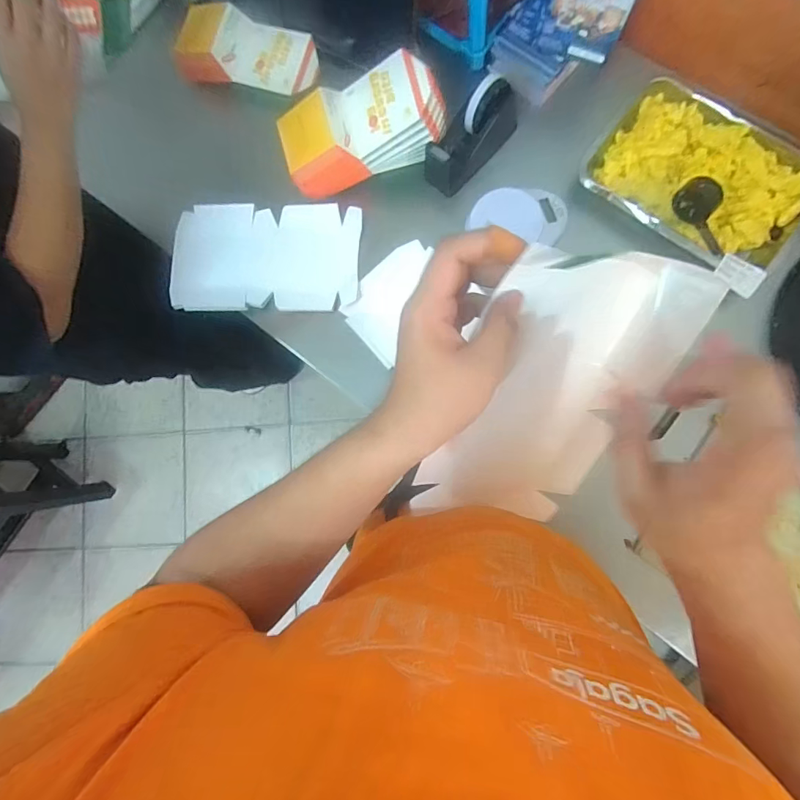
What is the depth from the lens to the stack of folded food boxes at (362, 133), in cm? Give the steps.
Opposite edges: (286, 166), (442, 92)
True span across the line of sight ≈ 25.7 cm
Span in the image = √((442 - 286)² + (166 - 92)²) = 173 px
Focal length ≈ 450 px
Depth = focal length × true span / span in the image = 450 × 25.7 / 173 = 66.8 cm
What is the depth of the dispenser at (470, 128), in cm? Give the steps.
Opposite edges: (511, 87), (430, 185)
True span across the line of sight ≈ 18.9 cm
Span in the image = √((511 - 430)² + (185 - 87)²) = 127 px
Depth = focal length × true span / span in the image = 450 × 18.9 / 127 = 67.0 cm
